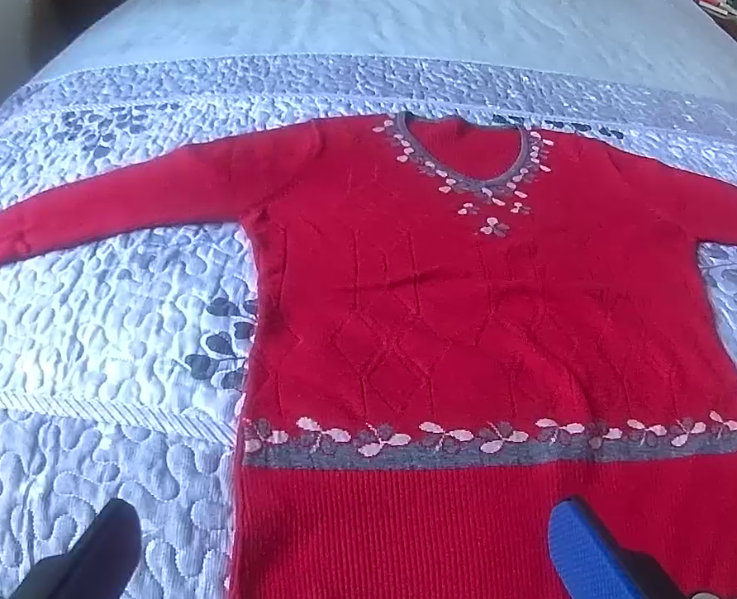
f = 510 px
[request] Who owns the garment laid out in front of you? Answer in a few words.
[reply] Can't tell from the photo.
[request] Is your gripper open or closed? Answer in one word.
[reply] Open
[request] What's the as-the-crow-flies distance from the spot at pixel (13,432) to the quilted bed near (32,421) (centimeters)?
[reply] 1.7 centimetres
[request] Camera-to-quilted bed near (32,421) range (centimeters)?
[reply] 27.9 centimetres
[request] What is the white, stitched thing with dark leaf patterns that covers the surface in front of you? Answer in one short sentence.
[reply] It is a quilted bedspread.
[request] which one closer to camera, the spot at pixel (13,432) or the spot at pixel (386,104)?
[reply] The spot at pixel (13,432)
[request] Is the spot at pixel (426,549) nearer to the camera than the red knitted sweater near (470,322), or the other way round?
[reply] The spot at pixel (426,549)
